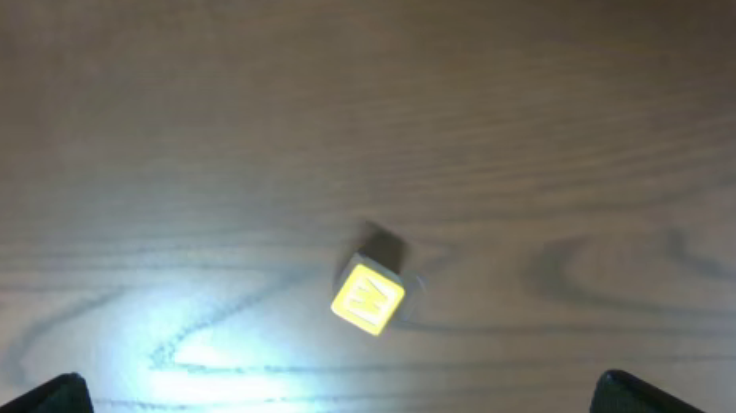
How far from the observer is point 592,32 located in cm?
29.7

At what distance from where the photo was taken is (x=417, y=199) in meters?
0.302

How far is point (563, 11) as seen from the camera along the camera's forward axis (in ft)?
0.967

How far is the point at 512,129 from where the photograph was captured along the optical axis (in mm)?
300

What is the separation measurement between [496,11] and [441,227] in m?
0.124

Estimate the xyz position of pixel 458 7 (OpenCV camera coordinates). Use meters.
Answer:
(0.050, -0.110, 0.291)

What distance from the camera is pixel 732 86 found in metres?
0.306

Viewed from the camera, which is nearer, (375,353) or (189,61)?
(189,61)

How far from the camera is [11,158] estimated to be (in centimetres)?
28.4

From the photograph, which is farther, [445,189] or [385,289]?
[445,189]

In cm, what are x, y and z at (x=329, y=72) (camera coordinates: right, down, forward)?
(-2.2, -7.5, 29.1)

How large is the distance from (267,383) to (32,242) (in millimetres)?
163

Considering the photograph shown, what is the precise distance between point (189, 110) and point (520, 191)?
0.195m

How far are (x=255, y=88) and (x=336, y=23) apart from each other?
58 millimetres

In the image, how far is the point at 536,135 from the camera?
0.990 feet

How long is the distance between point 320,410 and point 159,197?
16.1 cm

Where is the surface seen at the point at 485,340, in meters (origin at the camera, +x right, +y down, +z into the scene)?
(0.071, 0.081, 0.314)

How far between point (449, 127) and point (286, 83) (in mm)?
95

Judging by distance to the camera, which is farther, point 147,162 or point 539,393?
point 539,393

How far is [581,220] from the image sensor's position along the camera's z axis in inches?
12.17

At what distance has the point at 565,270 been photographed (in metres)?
0.312
